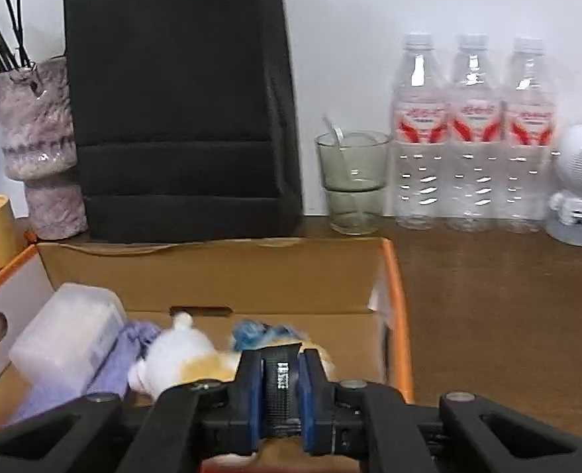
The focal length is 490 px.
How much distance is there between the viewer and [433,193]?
559 mm

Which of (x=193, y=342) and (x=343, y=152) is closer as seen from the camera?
(x=193, y=342)

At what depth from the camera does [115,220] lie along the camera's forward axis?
577 millimetres

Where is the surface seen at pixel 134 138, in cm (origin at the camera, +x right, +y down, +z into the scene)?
(-17.8, -11.1, 53.4)

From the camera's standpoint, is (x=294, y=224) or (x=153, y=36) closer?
(x=153, y=36)

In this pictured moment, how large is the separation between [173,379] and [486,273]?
329mm

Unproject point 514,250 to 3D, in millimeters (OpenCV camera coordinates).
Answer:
(247, 15, 508)

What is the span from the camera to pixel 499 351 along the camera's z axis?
35.7cm

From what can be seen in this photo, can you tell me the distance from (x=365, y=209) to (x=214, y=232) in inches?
6.87

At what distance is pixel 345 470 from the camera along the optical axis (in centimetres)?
19.4

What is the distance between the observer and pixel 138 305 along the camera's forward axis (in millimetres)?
443

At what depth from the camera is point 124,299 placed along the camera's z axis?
44.3 centimetres

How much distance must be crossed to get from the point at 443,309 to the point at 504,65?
11.76 inches

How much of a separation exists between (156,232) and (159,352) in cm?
28.2

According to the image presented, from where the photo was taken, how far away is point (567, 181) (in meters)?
0.50

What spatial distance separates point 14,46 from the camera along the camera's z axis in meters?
0.56

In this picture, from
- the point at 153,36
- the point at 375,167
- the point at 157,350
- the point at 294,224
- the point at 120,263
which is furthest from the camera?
the point at 294,224

